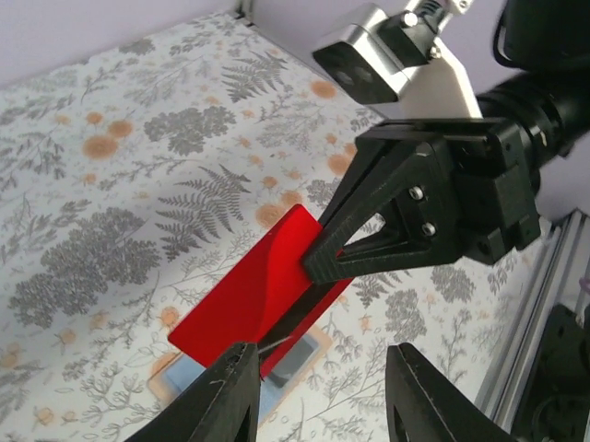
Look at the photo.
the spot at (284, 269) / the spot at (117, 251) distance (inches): 12.6
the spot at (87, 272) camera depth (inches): 16.9
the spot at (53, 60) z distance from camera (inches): 22.9
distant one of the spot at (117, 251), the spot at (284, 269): spot at (117, 251)
